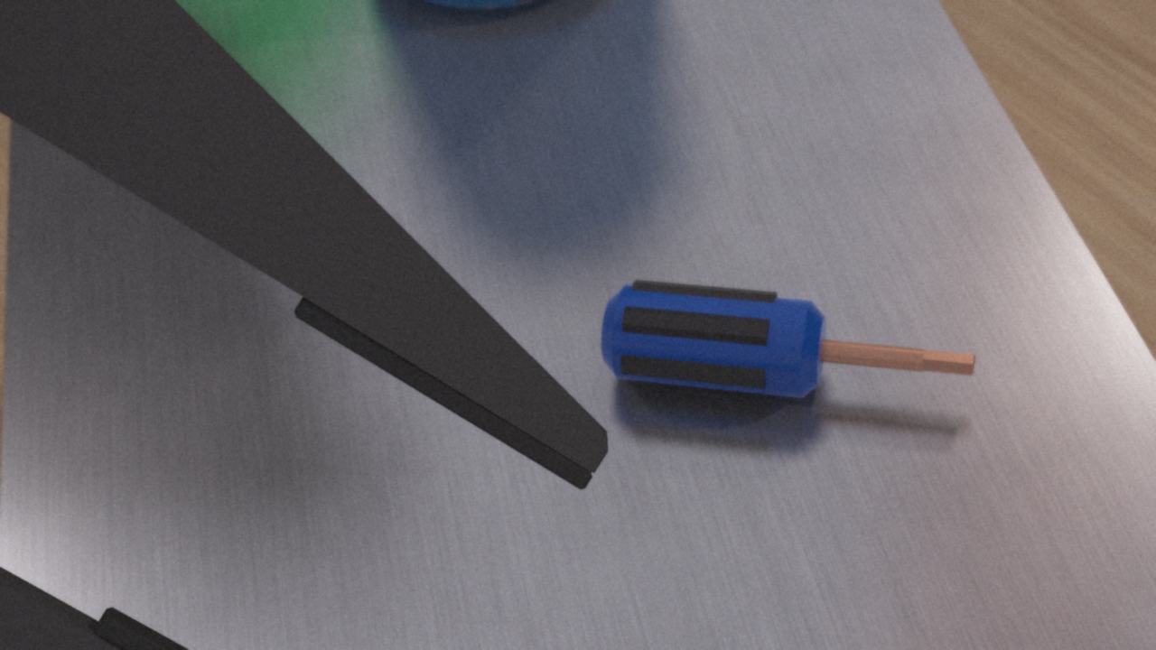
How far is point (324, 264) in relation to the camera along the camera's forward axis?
17.5cm

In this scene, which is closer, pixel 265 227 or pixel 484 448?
pixel 265 227

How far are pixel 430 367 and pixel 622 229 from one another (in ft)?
0.607

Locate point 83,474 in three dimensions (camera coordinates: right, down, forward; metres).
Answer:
(-0.107, 0.032, 0.335)

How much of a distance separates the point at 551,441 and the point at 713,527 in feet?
0.429

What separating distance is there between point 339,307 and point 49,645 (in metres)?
0.050

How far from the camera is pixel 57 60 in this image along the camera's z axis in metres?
0.168

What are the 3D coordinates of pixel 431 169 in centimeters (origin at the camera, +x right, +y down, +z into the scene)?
(-3.6, -3.8, 38.0)

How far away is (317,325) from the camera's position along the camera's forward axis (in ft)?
0.576

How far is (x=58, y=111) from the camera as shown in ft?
0.552

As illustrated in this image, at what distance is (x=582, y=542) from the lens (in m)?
0.307

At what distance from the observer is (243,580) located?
31.2cm

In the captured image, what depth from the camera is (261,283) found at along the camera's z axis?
36.3 centimetres

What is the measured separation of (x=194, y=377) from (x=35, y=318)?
0.156 ft

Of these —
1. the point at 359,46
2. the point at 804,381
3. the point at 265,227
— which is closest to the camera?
the point at 265,227

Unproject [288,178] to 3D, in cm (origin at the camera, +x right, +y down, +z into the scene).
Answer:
(-3.2, -1.6, 17.3)

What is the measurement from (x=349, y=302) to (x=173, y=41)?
0.034 meters

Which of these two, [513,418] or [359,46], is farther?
[359,46]

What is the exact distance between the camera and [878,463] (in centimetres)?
31.0

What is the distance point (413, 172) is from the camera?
380 millimetres

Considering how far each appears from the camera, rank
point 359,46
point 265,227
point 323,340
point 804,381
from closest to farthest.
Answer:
point 265,227 < point 804,381 < point 323,340 < point 359,46

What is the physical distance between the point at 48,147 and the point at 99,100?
0.251 m

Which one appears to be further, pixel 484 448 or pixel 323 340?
pixel 323 340
